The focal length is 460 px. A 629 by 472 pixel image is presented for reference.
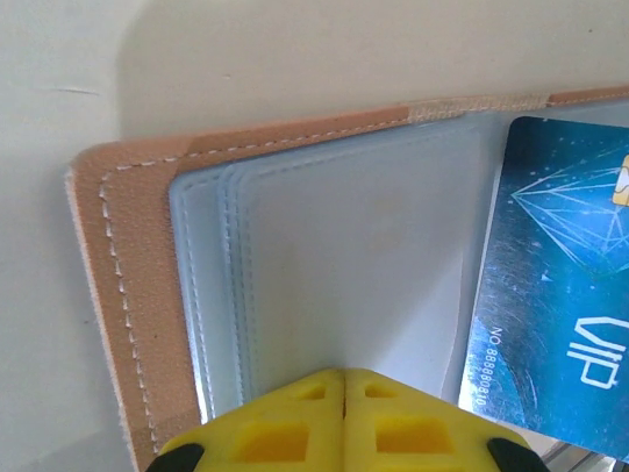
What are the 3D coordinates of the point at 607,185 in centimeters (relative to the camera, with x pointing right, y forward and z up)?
(6.0, 9.0, 1.0)

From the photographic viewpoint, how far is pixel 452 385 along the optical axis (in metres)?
0.119

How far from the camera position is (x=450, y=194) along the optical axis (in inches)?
3.67

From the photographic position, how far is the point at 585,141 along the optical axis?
0.294ft

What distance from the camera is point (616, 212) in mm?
90

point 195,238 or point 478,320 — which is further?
point 478,320

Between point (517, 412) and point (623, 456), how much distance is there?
23 millimetres

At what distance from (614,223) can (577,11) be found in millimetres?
54

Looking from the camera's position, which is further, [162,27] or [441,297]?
[441,297]

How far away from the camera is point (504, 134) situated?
0.097 metres

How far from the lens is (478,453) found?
0.197ft

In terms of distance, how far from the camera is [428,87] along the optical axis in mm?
90

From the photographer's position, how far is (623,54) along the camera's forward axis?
0.124 m

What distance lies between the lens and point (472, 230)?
0.102 m

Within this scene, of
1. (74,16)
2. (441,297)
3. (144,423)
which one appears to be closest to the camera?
(74,16)

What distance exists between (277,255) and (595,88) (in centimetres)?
10.7

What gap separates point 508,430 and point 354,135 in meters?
0.053

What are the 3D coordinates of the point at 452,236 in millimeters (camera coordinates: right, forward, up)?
(30, 99, 0)

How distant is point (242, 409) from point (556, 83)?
0.347 feet

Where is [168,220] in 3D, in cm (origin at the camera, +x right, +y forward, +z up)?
(-2.1, 6.6, 0.2)

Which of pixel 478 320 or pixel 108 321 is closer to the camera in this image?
pixel 108 321

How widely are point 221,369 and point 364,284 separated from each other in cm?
3.0

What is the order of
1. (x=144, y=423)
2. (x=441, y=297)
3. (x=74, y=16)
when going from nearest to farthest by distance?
(x=74, y=16)
(x=144, y=423)
(x=441, y=297)
